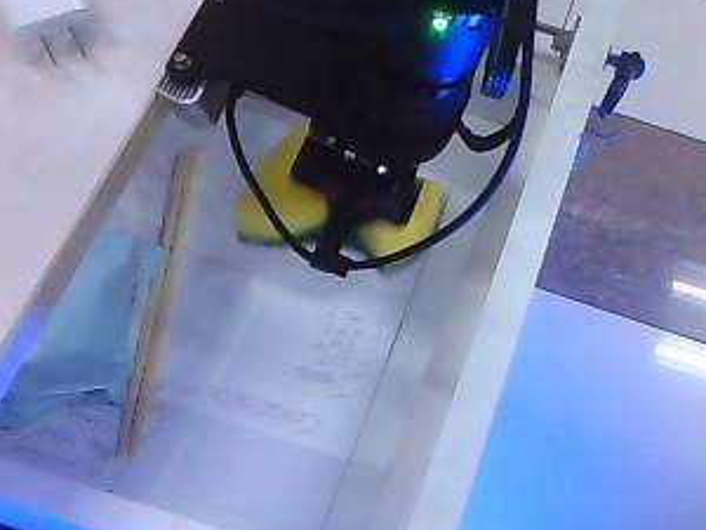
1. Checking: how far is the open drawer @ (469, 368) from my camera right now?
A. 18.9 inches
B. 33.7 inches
A. 18.9 inches
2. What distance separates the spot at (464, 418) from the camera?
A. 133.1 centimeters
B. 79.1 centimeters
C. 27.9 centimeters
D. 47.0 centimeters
D. 47.0 centimeters
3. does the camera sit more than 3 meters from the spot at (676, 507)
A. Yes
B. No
B. No
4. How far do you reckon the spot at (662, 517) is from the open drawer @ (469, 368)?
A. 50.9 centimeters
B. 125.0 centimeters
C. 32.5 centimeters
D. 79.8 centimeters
D. 79.8 centimeters
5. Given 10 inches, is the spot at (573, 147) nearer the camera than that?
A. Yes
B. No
B. No
